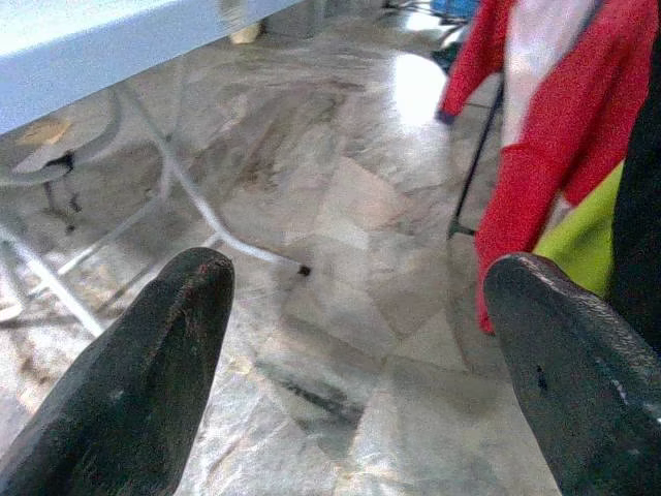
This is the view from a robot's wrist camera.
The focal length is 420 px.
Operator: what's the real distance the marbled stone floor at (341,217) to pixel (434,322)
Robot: Around 40.3 centimeters
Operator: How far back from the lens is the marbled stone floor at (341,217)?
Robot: Around 118.8 centimeters
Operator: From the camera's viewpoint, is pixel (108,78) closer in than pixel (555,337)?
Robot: No
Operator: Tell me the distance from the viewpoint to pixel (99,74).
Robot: Around 31.2 centimeters
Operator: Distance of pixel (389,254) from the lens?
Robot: Around 109.3 centimeters
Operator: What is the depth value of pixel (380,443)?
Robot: Around 78.4 centimeters
